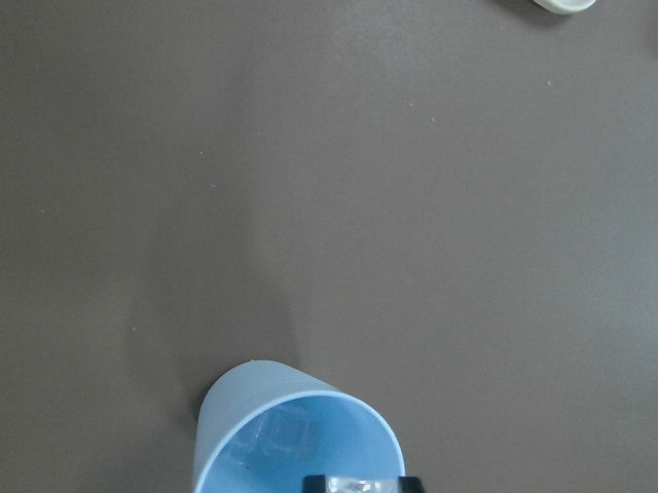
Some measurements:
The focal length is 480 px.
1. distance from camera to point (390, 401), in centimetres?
Roughly 26.7 cm from the viewpoint.
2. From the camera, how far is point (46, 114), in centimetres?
20.4 cm, roughly.
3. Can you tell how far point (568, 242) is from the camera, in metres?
Somewhere near 0.309 m.
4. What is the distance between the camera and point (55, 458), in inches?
It's 8.2 in away.
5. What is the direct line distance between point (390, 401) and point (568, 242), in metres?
Close to 0.155 m.
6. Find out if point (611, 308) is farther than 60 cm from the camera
no
